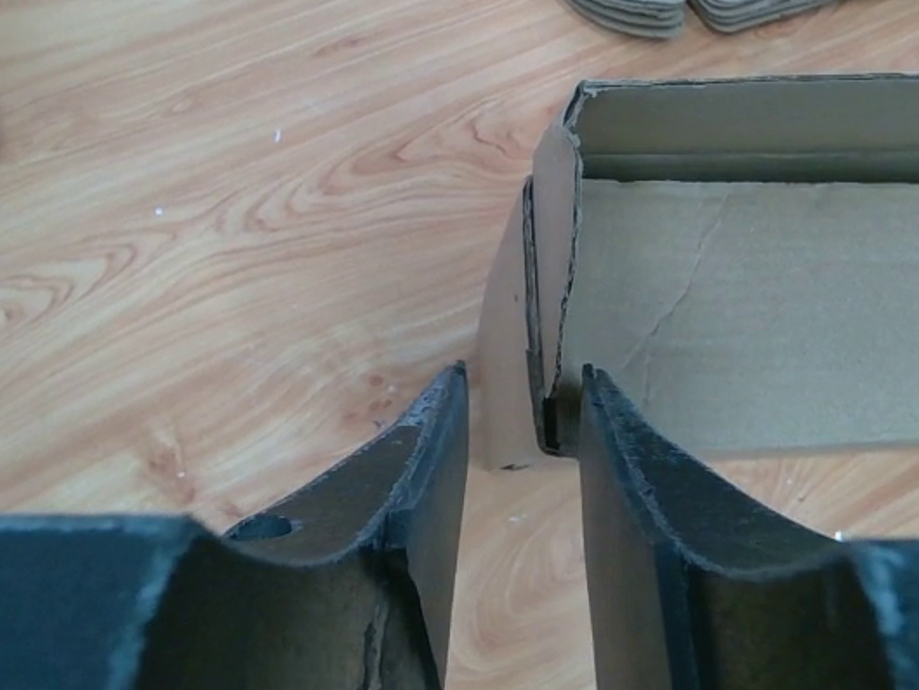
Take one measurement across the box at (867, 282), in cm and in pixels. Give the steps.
Physical size ≈ 7.4 cm
Edges: (861, 78), (872, 446)
Size in the image = √((872 - 861)² + (446 - 78)²) = 368 px
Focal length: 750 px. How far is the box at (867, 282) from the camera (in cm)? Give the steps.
Distance = focal length × physical size / size in the image = 750 × 7.4 / 368 = 15.1 cm
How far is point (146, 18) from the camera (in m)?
0.369
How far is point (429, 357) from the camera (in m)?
0.335
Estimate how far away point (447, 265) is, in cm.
34.9
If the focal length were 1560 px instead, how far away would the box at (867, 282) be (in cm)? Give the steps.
Distance = focal length × physical size / size in the image = 1560 × 7.4 / 368 = 31.4 cm
